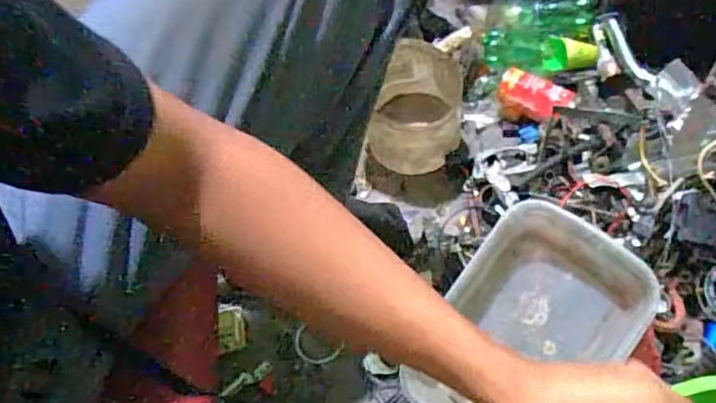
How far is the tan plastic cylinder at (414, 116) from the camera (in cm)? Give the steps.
Opposite edges: (413, 38), (413, 175)
Physical size ≈ 19.4 cm
Apparent size = 175 - 38 = 137 px
Focal length ≈ 590 px
Depth = focal length · physical size / apparent size = 590 · 19.4 / 137 = 83.5 cm
